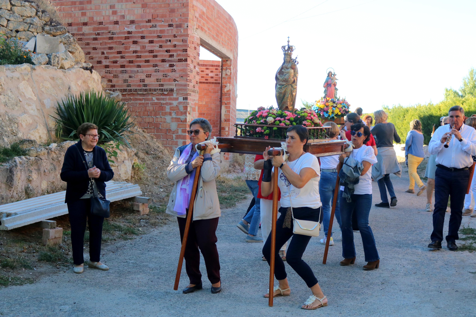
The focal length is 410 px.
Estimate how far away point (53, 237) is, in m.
5.332
